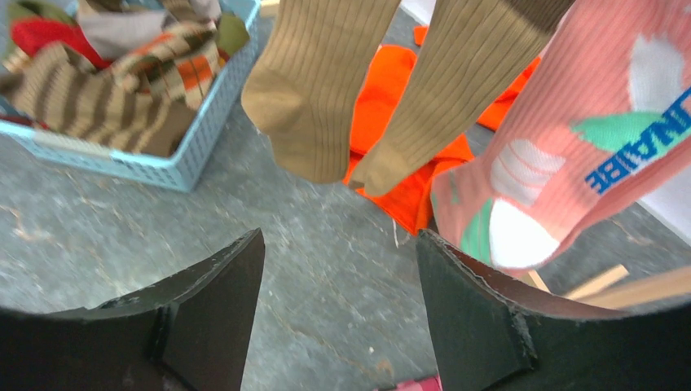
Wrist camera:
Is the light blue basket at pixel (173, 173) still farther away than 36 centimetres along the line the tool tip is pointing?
no
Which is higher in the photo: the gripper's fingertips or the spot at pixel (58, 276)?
the gripper's fingertips
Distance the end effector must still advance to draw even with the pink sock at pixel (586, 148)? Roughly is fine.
approx. 7 centimetres
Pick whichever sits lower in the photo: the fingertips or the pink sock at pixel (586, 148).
the fingertips
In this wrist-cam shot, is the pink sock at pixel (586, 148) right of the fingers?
yes
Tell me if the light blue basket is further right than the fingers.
no
